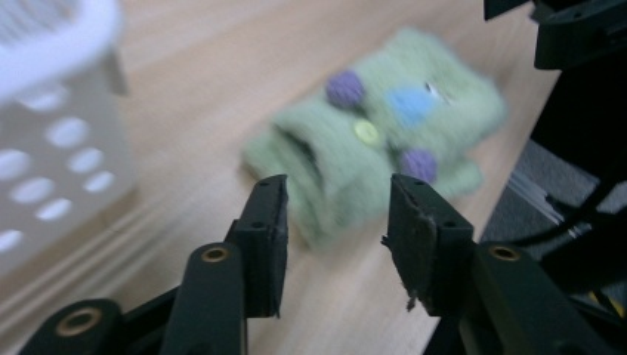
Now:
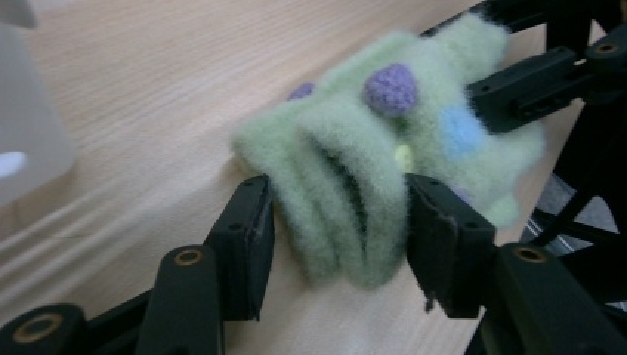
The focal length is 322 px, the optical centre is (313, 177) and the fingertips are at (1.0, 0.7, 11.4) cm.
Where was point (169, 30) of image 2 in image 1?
[191, 84]
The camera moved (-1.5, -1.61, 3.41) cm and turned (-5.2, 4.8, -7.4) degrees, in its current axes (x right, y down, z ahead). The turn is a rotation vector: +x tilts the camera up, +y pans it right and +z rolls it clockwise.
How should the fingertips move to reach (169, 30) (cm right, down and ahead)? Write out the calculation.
Match in image 1: (191, 84)
Lens distortion: small
With the camera's turn undone = (191, 84) rotated by (5.2, -4.8, 7.4) degrees = (170, 29)
Disparity in x = 170 - 169 = 1 px, too small to triangulate
Depth ≈ 12.3 cm
Right of the camera = (x - centre x) · depth / focal length = (169 - 313) · 12.3 / 322 = -5.5 cm
Down from the camera = (y - centre y) · depth / focal length = (30 - 177) · 12.3 / 322 = -5.6 cm
From the fingertips = (right, down, depth) - fingertips = (-5.5, -5.6, 12.3) - (1.0, 0.7, 11.4) = (-6.5, -6.3, 0.9) cm
Between the fingers? no
